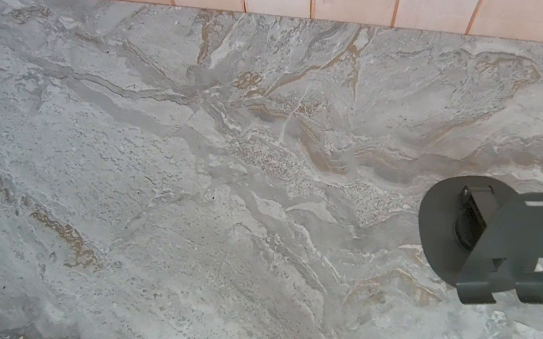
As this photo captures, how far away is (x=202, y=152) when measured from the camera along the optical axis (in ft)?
1.024

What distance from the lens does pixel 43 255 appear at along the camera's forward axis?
287 mm

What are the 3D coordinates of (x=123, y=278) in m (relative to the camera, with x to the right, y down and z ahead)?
(-0.102, 0.073, 0.272)

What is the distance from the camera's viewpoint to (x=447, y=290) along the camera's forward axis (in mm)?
242

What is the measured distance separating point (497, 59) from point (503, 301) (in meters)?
0.197

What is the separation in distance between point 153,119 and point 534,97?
0.314m

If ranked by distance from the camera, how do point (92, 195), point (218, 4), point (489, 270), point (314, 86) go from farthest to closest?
1. point (218, 4)
2. point (314, 86)
3. point (92, 195)
4. point (489, 270)

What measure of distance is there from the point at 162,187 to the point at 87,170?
62mm

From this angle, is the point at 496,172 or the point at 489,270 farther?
the point at 496,172

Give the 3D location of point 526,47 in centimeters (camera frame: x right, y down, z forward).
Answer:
(22.4, -9.8, 32.7)

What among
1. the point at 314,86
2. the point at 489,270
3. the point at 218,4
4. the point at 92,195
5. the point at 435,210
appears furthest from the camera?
the point at 218,4

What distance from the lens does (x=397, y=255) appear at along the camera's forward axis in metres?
0.257

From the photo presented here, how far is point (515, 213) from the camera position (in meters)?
0.173

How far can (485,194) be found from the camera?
10.02 inches

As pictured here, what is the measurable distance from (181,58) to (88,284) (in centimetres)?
19.1

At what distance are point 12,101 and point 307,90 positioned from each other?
247 millimetres

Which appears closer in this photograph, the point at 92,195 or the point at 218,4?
the point at 92,195

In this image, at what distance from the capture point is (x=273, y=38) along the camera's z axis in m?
0.358

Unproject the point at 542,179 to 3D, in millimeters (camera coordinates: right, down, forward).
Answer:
(205, 8, 271)

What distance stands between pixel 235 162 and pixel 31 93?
188 mm

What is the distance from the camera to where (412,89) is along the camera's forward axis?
0.319 metres

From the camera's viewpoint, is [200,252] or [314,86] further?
[314,86]

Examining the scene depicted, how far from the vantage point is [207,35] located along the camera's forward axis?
36.7 centimetres
